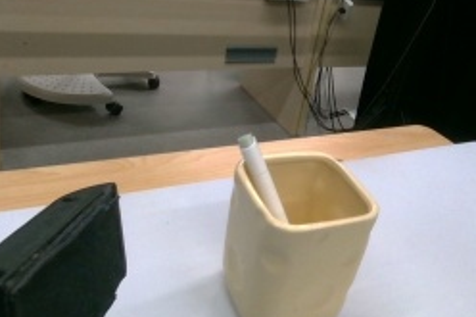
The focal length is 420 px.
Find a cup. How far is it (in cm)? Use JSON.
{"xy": [294, 260], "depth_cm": 25.2}
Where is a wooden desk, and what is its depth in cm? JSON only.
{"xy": [150, 20], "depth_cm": 136.3}
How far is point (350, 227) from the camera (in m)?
0.256
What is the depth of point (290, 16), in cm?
158.2
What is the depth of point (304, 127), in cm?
190.8
